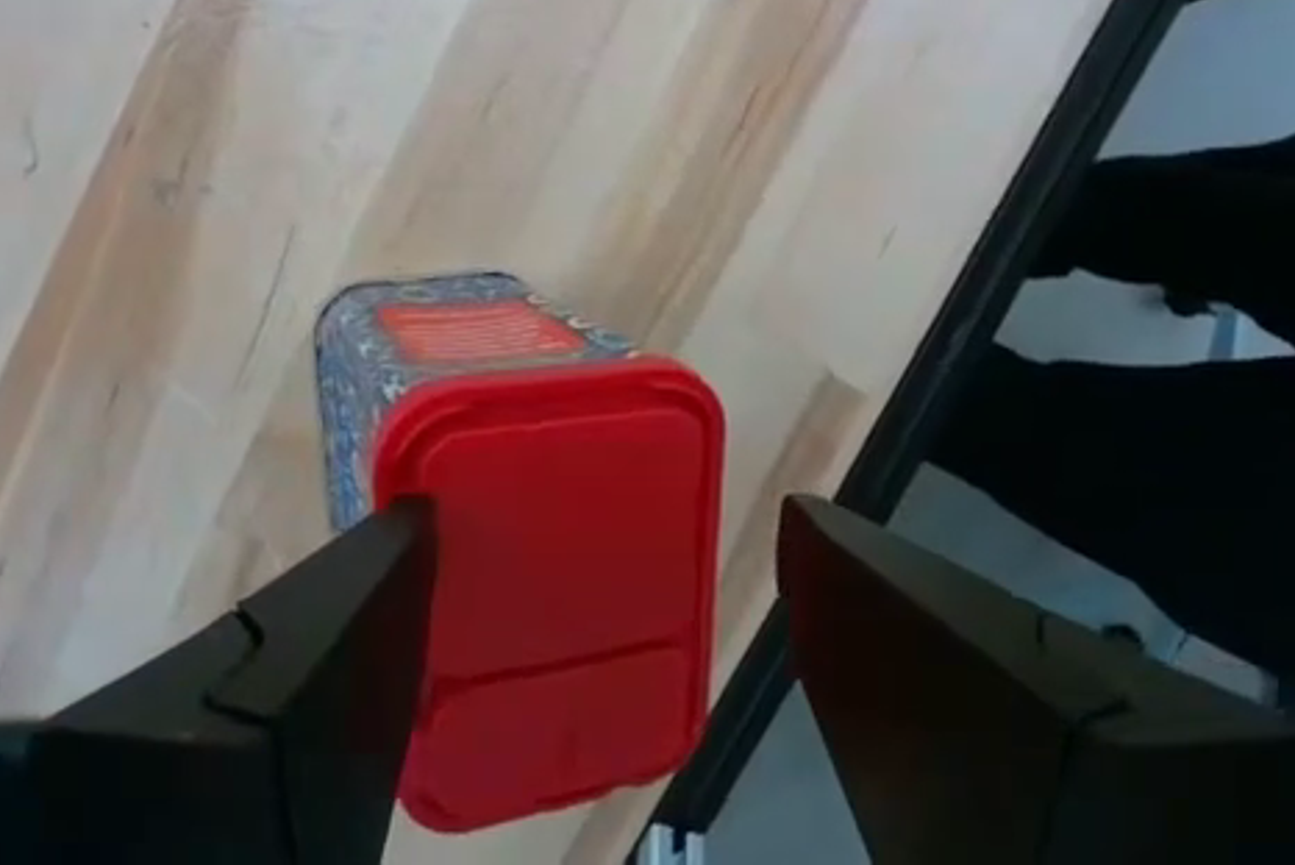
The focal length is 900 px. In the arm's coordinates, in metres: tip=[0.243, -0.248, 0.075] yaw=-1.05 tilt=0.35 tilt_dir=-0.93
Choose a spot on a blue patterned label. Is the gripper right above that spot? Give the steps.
Blue patterned label: pixel (421, 332)
Where the gripper would land: (602, 518)
Offset right in the image ≈ -0.014 m
Offset up in the image ≈ 0.016 m
Image right, in the arm's axes = (cos(yaw), sin(yaw)) = (cos(-1.05), sin(-1.05)) = (0.498, -0.867)
Image up, in the arm's axes = (-sin(yaw), cos(yaw)) = (0.867, 0.498)
Move = offset right × image right + offset up × image up = -0.014 × (0.498, -0.867) + 0.016 × (0.867, 0.498) = (0.007, 0.020) m
New position = tip + move = (0.243, -0.248) + (0.007, 0.020) = (0.250, -0.228) m
Distance to move = √(0.007² + 0.020²) = 0.021 m
Lined up (within 0.02 m)? 0.021 ≥ 0.02, so no
